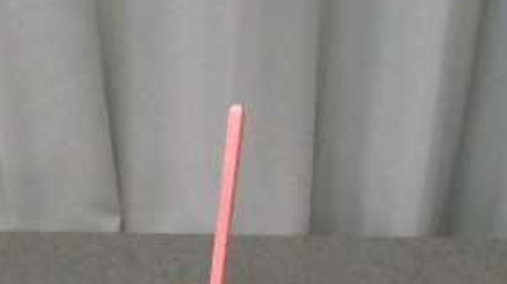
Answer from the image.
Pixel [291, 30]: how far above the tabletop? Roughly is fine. Pixel [291, 30] is 19 centimetres above the tabletop.
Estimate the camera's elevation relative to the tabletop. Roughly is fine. The camera is 35 centimetres above the tabletop.
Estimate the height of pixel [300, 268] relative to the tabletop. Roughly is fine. Relative to the tabletop, the height of pixel [300, 268] is 0 centimetres.
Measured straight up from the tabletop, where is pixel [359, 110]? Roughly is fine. Measured up from the tabletop, pixel [359, 110] is at 11 centimetres.
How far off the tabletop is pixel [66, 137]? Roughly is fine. Measured up from the tabletop, pixel [66, 137] is at 10 centimetres.
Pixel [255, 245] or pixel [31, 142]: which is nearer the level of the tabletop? Of pixel [255, 245] and pixel [31, 142], pixel [255, 245] is lower.
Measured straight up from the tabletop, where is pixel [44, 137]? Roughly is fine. Relative to the tabletop, the height of pixel [44, 137] is 10 centimetres.
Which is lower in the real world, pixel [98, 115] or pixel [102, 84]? The one that's lower is pixel [98, 115].
